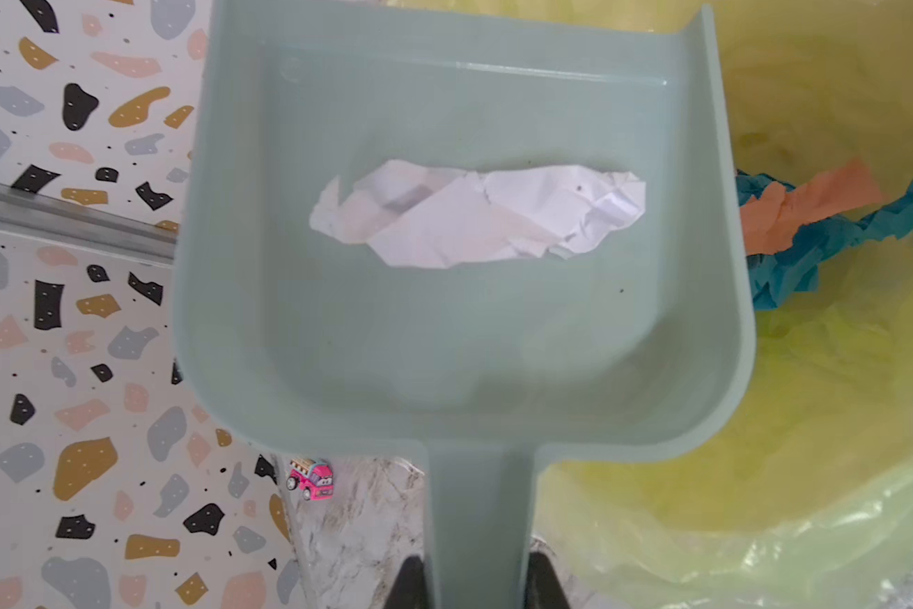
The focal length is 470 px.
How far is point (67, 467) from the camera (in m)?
0.440
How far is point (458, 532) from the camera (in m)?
0.083
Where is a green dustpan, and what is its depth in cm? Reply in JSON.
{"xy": [462, 327], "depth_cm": 12.2}
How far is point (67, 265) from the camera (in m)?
0.513
